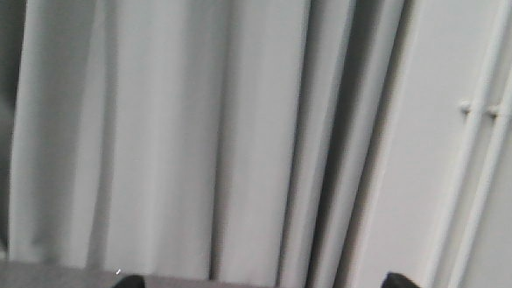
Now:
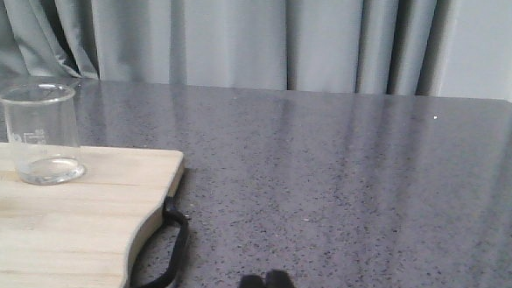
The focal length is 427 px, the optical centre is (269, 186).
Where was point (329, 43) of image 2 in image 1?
[254, 240]
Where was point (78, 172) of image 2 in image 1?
out of view
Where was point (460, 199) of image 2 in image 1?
out of view
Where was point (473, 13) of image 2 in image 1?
[383, 227]
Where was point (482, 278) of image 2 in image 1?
out of view
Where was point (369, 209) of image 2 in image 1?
out of view
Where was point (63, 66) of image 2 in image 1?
out of view
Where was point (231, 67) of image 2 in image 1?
[154, 254]
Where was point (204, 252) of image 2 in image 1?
out of view
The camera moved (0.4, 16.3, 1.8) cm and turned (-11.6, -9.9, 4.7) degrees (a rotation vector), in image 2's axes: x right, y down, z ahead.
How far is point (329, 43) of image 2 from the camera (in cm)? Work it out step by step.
Match in image 1: (254, 240)
Lens distortion: small
With the camera's turn undone = (254, 240) rotated by (11.6, 9.9, -4.7) degrees = (329, 151)
Disparity in y = 151 - 43 = 108 px
Pixels from centre = 151 - 186 = -35 px
Depth = (focal length * move down - pixels from centre * move ahead) / disparity = (427 * 16.3 - (-35) * 1.8) / 108 = (6960.1 - (-63)) / 108 = 7023.1 / 108 = 65.0 cm
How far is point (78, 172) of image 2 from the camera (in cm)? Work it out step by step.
Match in image 1: out of view, so can't triangulate
Estimated depth ≈ 31.9 cm
